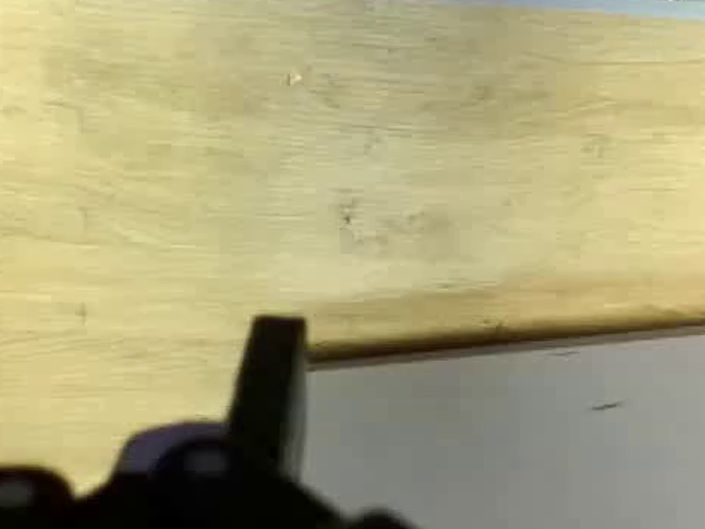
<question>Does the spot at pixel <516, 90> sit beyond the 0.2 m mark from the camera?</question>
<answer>yes</answer>
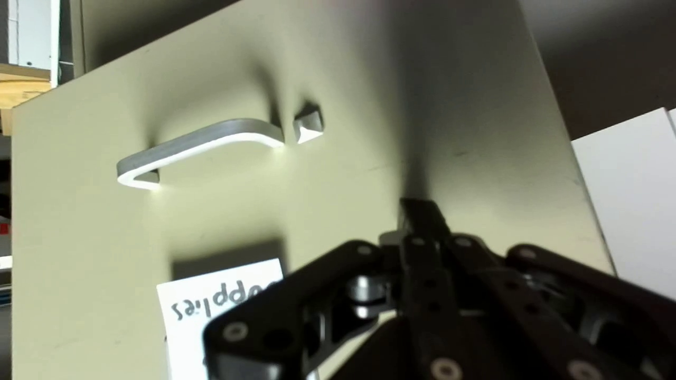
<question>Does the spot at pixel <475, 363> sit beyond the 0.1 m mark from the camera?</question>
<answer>no</answer>
